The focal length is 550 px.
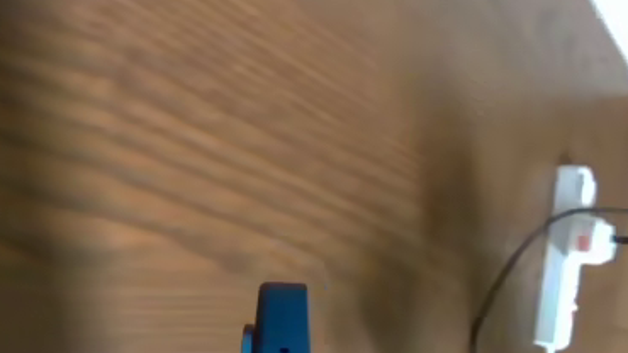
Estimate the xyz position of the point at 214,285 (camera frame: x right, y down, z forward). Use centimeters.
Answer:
(-4.6, 5.0, 24.7)

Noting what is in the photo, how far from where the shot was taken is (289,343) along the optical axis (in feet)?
0.288

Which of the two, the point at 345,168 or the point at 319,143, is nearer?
the point at 319,143

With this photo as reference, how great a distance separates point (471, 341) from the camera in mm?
488

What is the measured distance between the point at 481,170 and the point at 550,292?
0.228m

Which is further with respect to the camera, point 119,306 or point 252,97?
point 252,97

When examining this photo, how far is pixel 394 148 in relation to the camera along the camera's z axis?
36.6cm

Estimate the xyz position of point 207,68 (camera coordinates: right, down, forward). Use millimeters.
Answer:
(-46, -46, 240)

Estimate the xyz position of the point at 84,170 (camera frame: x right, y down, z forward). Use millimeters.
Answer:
(-84, -2, 196)

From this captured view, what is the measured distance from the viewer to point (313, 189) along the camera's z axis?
0.986ft

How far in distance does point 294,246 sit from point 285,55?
98mm

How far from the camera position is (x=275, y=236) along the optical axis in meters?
0.279

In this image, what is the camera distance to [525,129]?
55.9cm

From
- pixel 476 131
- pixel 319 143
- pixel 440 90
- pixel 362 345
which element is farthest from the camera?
pixel 476 131

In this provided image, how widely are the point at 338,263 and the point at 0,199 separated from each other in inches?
7.68

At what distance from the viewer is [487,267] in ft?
1.657

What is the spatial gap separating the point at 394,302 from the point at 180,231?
0.195m

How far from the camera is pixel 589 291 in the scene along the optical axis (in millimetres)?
814

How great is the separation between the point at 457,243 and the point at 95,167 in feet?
1.065

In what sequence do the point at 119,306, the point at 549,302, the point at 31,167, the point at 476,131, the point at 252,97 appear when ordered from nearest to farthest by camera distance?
the point at 31,167 → the point at 119,306 → the point at 252,97 → the point at 476,131 → the point at 549,302

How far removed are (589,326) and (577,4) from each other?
1.525 ft

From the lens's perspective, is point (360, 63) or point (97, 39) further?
point (360, 63)

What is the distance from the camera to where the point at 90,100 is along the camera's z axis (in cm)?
19.7
